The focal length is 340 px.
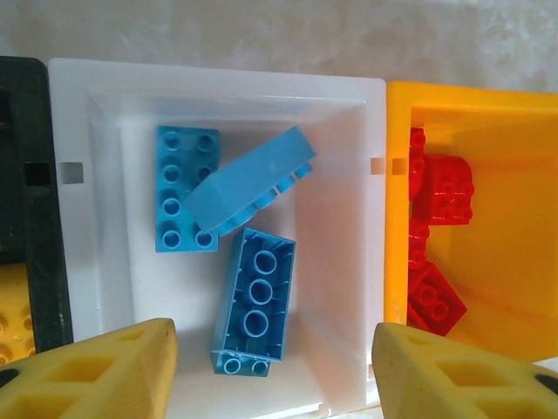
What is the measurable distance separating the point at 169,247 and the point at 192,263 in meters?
0.032

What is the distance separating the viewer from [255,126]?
0.185m

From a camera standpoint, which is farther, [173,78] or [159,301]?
[159,301]

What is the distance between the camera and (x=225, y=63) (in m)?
0.194

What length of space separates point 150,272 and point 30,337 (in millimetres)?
61

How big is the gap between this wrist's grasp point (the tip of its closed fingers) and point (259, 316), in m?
0.086

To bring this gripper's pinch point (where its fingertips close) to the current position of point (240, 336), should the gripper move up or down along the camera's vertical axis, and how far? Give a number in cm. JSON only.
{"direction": "down", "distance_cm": 3.0}

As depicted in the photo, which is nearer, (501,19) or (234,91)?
(234,91)

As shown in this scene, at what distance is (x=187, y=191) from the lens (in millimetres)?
171

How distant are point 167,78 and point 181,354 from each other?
156 millimetres

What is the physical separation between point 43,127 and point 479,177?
241 mm

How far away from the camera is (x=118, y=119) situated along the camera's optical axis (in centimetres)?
15.6

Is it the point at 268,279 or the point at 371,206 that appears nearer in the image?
the point at 371,206

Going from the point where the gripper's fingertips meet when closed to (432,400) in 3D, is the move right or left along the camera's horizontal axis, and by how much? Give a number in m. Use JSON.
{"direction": "right", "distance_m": 0.028}

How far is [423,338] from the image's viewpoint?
0.080m

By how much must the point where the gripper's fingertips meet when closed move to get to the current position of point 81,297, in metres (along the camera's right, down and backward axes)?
(-0.064, -0.006, -0.018)

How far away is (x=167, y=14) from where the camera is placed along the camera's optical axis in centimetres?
18.2

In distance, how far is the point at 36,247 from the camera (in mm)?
108

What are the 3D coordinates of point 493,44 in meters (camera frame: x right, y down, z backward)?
(0.162, -0.122, -0.248)

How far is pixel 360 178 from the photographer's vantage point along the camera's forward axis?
0.462 ft

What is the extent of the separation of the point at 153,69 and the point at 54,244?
6.6 cm

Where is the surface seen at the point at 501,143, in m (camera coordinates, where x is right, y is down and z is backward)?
(0.140, -0.042, -0.208)

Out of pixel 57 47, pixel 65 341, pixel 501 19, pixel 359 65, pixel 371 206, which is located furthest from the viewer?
pixel 501 19

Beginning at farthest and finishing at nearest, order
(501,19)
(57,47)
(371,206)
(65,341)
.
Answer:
1. (501,19)
2. (57,47)
3. (371,206)
4. (65,341)

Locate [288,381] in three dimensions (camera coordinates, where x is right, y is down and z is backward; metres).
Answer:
(0.009, 0.097, -0.197)

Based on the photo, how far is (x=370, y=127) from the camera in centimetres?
13.7

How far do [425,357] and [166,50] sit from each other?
187 millimetres
